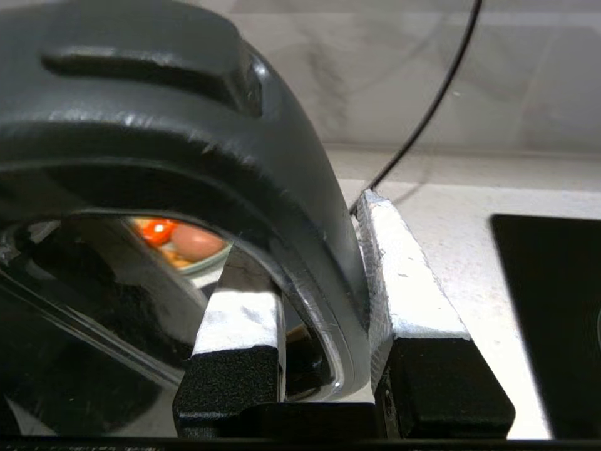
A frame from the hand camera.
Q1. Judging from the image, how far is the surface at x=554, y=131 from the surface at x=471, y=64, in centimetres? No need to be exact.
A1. The surface at x=554, y=131 and the surface at x=471, y=64 sit about 13 centimetres from each other.

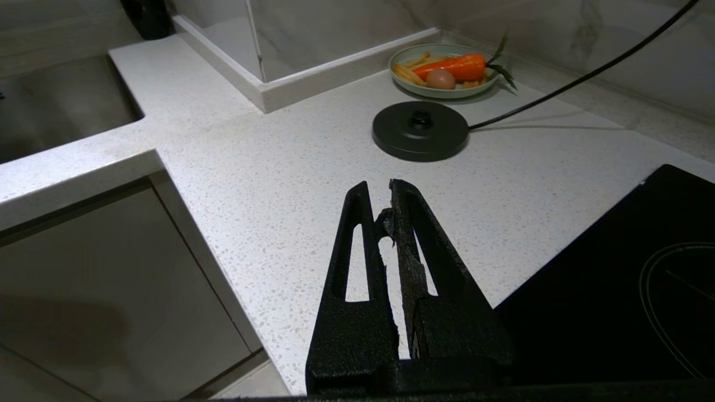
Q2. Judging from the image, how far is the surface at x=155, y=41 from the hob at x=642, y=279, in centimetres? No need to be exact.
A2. The surface at x=155, y=41 and the hob at x=642, y=279 sit about 100 centimetres from each other.

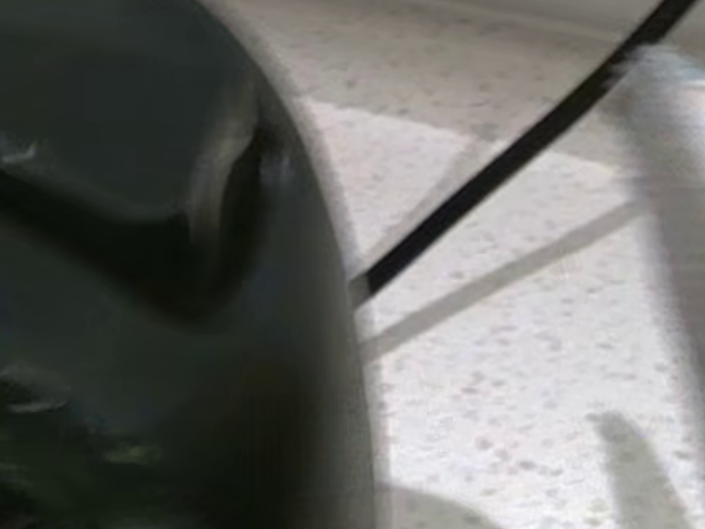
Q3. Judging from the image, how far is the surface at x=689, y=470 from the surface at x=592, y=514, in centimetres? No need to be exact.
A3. The surface at x=689, y=470 and the surface at x=592, y=514 sit about 3 centimetres from each other.

